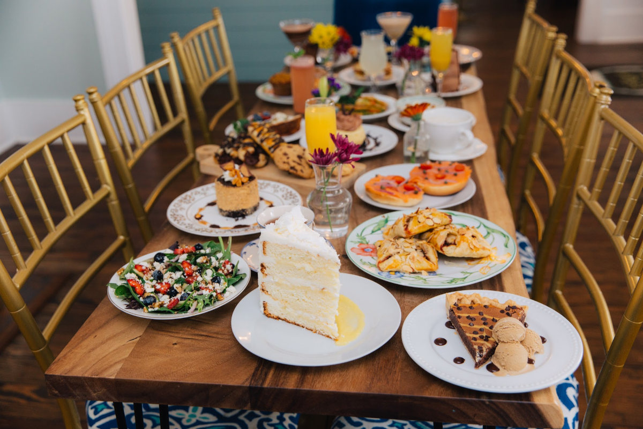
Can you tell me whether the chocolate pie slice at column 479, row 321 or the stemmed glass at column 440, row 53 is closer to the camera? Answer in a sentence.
That would be the chocolate pie slice.
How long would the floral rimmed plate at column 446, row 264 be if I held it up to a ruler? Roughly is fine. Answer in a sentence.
It comes to about 0.3 metres.
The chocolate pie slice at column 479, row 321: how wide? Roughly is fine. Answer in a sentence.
It's about 0.1 metres across.
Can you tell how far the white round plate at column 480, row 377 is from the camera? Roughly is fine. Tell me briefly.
Somewhere near 1.1 metres.
